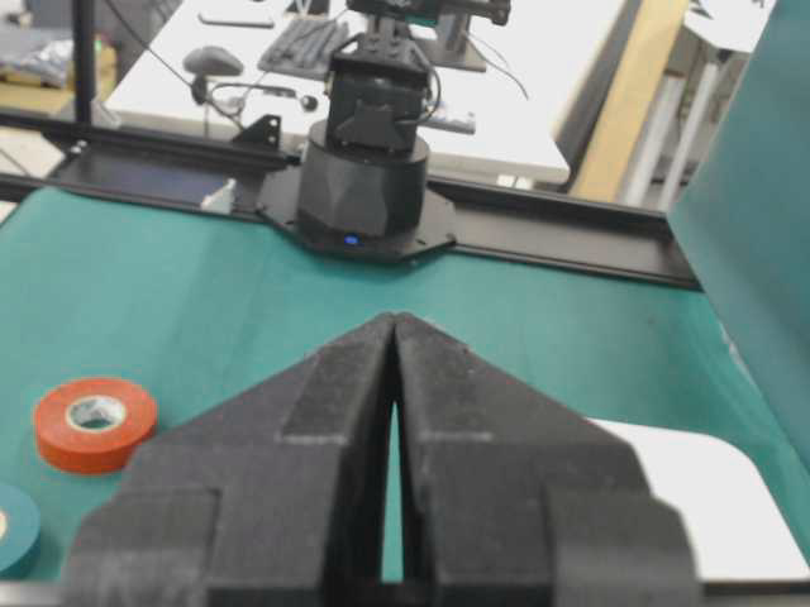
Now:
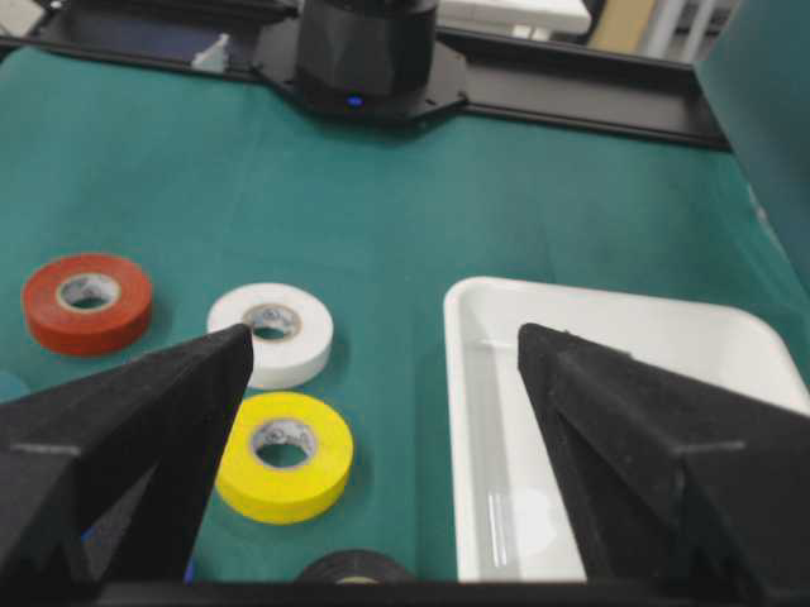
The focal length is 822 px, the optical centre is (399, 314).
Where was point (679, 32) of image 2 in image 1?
[654, 182]
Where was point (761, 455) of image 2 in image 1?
on the gripper
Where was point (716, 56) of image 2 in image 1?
[685, 204]
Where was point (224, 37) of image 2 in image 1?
[232, 181]
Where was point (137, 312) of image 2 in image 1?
[142, 432]
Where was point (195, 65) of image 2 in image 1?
[204, 206]
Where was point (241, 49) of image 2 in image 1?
[246, 193]
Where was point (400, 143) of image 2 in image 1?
[393, 279]
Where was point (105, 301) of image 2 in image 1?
[111, 422]
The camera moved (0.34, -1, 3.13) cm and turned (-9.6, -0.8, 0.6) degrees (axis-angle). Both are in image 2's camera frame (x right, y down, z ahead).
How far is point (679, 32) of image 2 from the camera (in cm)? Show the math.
Match in image 1: (654, 182)
Lens distortion: small
With the camera's turn undone = (654, 182) rotated by (9.6, 0.8, -0.6) degrees = (676, 32)
Shift in x = 676 - 679 = -3 px, too small to triangulate
Depth ~ 284.8 cm
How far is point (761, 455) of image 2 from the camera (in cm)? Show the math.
Match in image 1: it moves with the camera, so can't triangulate
Depth ~ 8.5 cm
